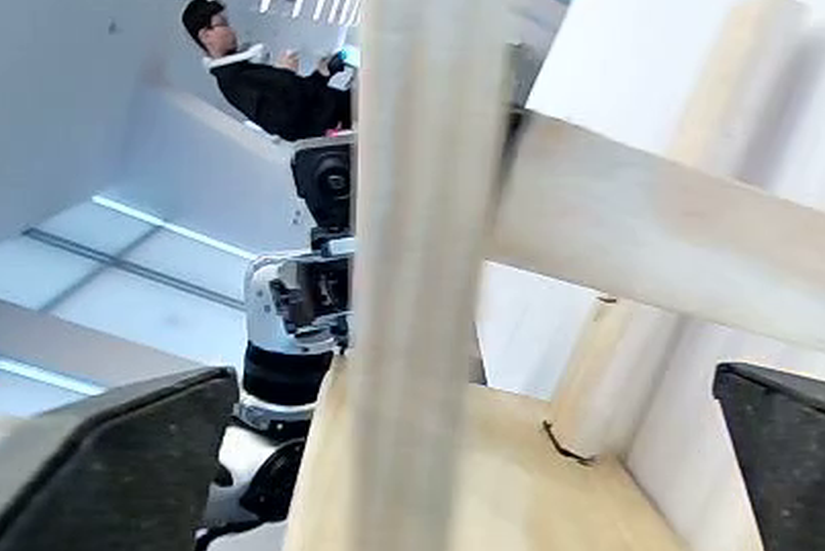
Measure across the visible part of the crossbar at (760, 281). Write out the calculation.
Physical size ~ 2.7 cm
Opposite edges: (745, 328), (789, 200)
Size in the image = sqrt((789 - 745)**2 + (328 - 200)**2) = 135 px
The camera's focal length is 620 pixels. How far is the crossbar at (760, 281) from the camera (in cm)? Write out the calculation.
Distance from the camera = focal length * physical size / size in the image = 620 * 2.7 / 135 = 12.4 cm
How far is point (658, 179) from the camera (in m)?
0.121
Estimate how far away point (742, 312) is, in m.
0.132
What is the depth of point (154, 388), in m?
0.083
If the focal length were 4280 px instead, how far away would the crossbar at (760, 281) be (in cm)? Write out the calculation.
Distance from the camera = focal length * physical size / size in the image = 4280 * 2.7 / 135 = 85.6 cm
